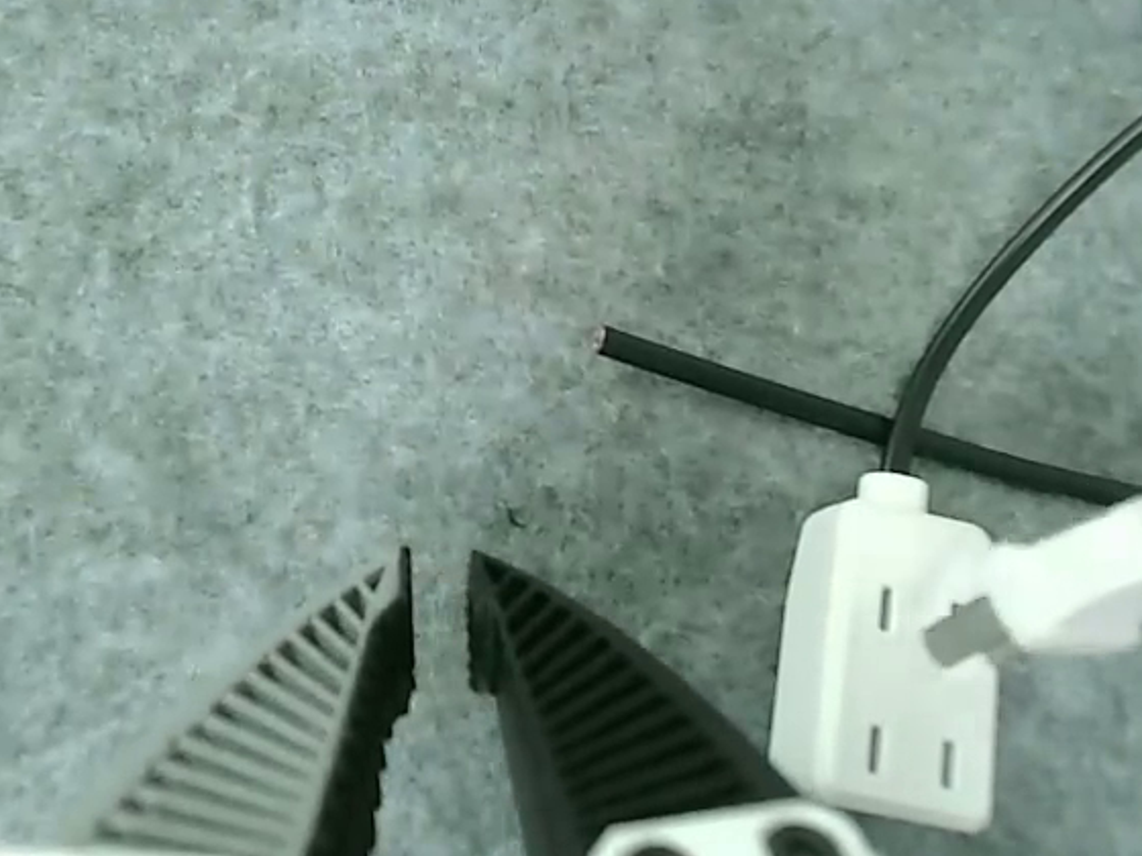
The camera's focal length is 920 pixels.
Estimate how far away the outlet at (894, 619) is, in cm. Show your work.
Actual span ~ 5.5 cm
Edge pixels: (878, 814), (907, 477)
Span in pixels = sqrt((907 - 878)**2 + (814 - 477)**2) = 338 px
Depth = focal length * actual span / span in pixels = 920 * 5.5 / 338 = 15.0 cm
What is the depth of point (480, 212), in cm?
17.6
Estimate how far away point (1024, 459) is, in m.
0.175
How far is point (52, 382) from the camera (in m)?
0.164
